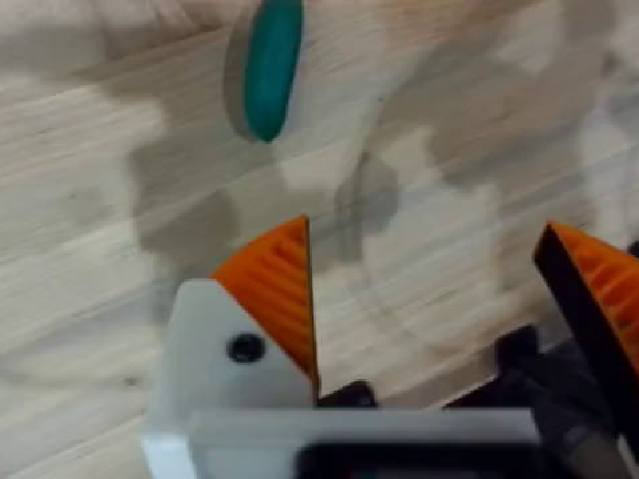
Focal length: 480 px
Question: The dark green vegetable at x=269, y=69 — depth?
Options: 10.3 centimeters | 28.8 centimeters | 17.2 centimeters
Answer: 28.8 centimeters

Question: Please identify which of point x=563, y=88 and point x=37, y=273 is nearest the camera.
Options: point x=37, y=273 | point x=563, y=88
Answer: point x=37, y=273

Question: Hey, which is nearer the camera, point x=567, y=53 or point x=59, y=143?
Options: point x=567, y=53 | point x=59, y=143
Answer: point x=59, y=143

